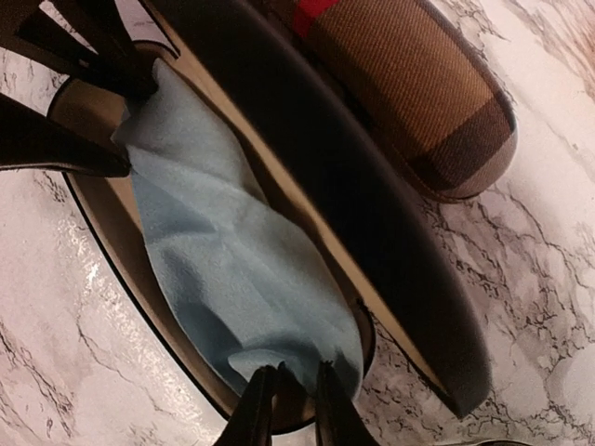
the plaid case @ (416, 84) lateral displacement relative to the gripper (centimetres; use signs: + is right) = 4.0
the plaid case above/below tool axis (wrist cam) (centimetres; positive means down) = -8.7
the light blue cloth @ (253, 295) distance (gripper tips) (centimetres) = 3.2
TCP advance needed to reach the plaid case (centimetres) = 4.1
